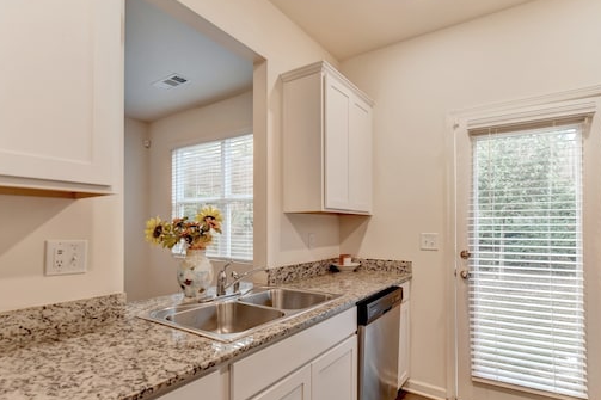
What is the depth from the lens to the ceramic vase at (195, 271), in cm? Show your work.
Edge pixels: (195, 249), (195, 299)
Real size across the line of sight ~ 26.0 cm
Apparent size = 299 - 249 = 50 px
Focal length ~ 340 px
Distance = focal length * real size / apparent size = 340 * 26.0 / 50 = 176.8 cm
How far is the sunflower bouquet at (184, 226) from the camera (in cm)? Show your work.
Edge pixels: (145, 237), (223, 220)
Real size across the line of sight ~ 40.6 cm
Apparent size = sqrt((223 - 145)**2 + (237 - 220)**2) = 80 px
Distance = focal length * real size / apparent size = 340 * 40.6 / 80 = 172.6 cm
